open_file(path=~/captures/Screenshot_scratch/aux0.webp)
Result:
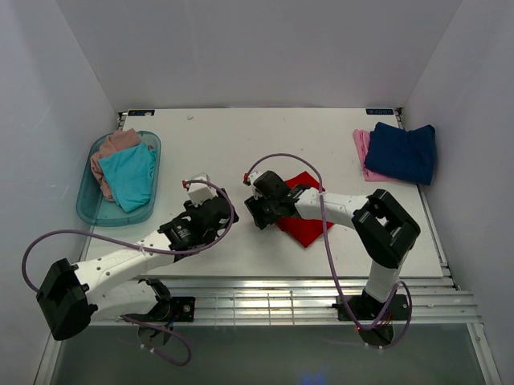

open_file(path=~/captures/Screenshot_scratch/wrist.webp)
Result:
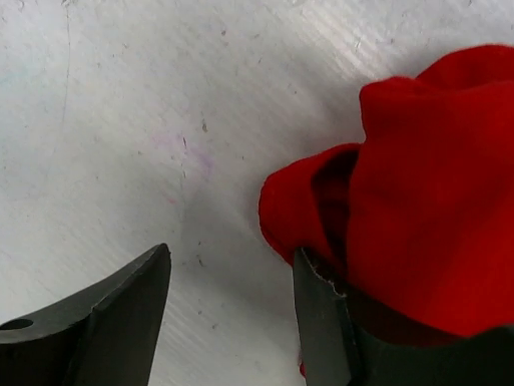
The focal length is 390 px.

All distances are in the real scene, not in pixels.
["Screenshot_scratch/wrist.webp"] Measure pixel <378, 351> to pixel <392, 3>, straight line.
I'd say 0.118 m.
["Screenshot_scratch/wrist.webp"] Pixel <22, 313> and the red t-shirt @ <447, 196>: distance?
Around 0.191 m, point to point.
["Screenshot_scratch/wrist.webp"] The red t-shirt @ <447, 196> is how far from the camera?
Somewhere near 0.092 m.
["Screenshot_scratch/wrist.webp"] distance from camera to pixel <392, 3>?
That's 0.135 m.
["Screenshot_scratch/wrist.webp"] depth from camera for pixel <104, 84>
Close to 0.150 m.
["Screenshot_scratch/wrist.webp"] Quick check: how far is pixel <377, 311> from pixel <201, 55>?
Roughly 0.106 m.
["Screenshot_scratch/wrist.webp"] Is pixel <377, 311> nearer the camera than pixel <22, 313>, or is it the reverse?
Pixel <377, 311> sits closer.
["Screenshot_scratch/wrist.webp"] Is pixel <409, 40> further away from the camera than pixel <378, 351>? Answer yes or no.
Yes
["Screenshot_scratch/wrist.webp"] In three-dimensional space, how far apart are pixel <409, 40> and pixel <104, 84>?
Best guess: 0.112 m.
